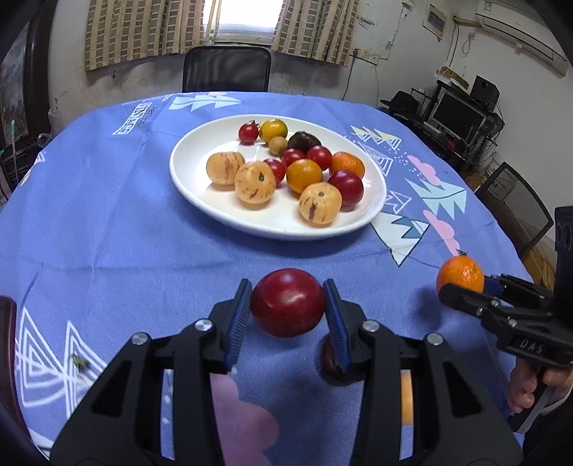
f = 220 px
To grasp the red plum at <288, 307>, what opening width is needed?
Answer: The red plum at <288, 307>: about 38 mm.
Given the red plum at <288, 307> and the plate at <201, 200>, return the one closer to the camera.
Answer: the red plum
